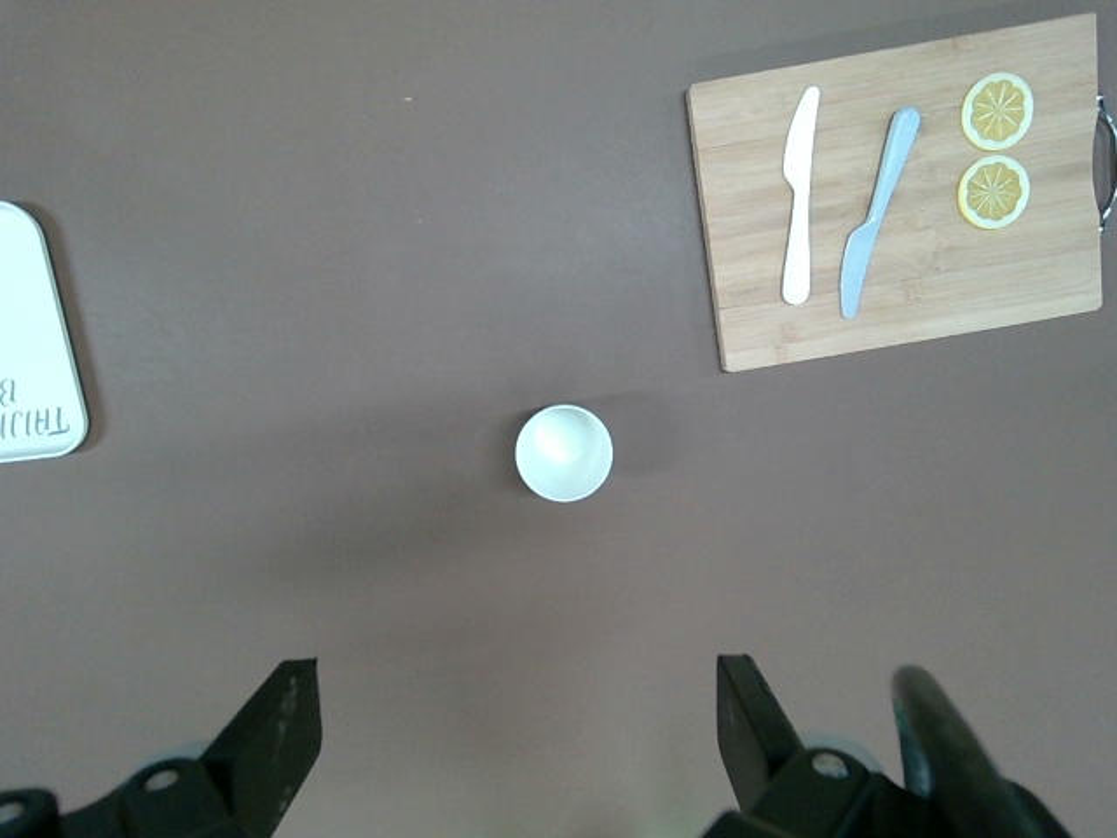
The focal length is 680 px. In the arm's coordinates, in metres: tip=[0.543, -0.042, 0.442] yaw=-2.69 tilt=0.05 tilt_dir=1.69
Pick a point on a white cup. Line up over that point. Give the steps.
White cup: pixel (564, 446)
Spot straight below the gripper: (553, 409)
Offset right in the picture: about 0.009 m
Offset up in the picture: about -0.032 m
Picture right, in the arm's axes = (cos(yaw), sin(yaw)) = (cos(-2.69), sin(-2.69)) = (-0.900, -0.436)
Picture up, in the arm's axes = (-sin(yaw), cos(yaw)) = (0.436, -0.900)
Move = offset right * picture right + offset up * picture up = 0.009 * (-0.900, -0.436) + (-0.032) * (0.436, -0.900) = (-0.022, 0.025) m
Goal = tip + move = (0.543, -0.042) + (-0.022, 0.025) = (0.521, -0.017) m
Distance to move = sqrt((-0.022)^2 + 0.025^2) = 0.033 m
Lined up before moving (within 0.02 m)? 0.033 >= 0.02, so no
